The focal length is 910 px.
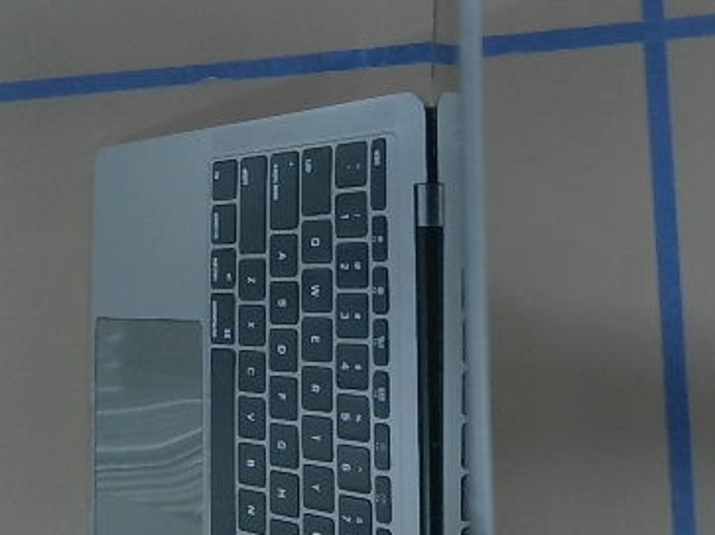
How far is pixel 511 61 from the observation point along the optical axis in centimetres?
43.0

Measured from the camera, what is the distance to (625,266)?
1.354ft

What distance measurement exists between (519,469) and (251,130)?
200 millimetres

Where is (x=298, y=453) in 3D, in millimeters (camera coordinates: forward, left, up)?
(392, 25, -79)

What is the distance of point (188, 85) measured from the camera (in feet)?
1.537

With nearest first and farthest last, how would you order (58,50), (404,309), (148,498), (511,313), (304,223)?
1. (404,309)
2. (304,223)
3. (511,313)
4. (148,498)
5. (58,50)

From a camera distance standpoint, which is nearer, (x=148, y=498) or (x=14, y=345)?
(x=148, y=498)

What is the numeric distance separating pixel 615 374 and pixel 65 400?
10.84 inches

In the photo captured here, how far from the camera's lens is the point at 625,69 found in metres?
0.417

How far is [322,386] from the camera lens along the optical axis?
38.3 centimetres

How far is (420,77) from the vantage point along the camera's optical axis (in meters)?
0.440

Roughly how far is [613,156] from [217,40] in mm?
206

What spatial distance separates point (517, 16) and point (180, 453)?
0.865 feet

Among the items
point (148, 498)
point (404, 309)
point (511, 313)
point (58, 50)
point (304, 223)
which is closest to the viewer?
point (404, 309)

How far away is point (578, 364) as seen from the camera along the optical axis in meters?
0.416

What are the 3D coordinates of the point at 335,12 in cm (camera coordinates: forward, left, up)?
(45.1, 1.1, 12.6)

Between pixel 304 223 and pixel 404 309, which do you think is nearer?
pixel 404 309

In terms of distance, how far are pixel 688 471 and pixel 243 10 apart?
308mm

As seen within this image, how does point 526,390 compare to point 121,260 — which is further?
point 121,260

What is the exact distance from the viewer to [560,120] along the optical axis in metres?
0.423

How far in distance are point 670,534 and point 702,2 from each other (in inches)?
9.54

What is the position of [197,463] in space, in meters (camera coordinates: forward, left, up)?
(0.437, 0.075, -0.092)

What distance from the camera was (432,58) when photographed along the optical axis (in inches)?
17.26
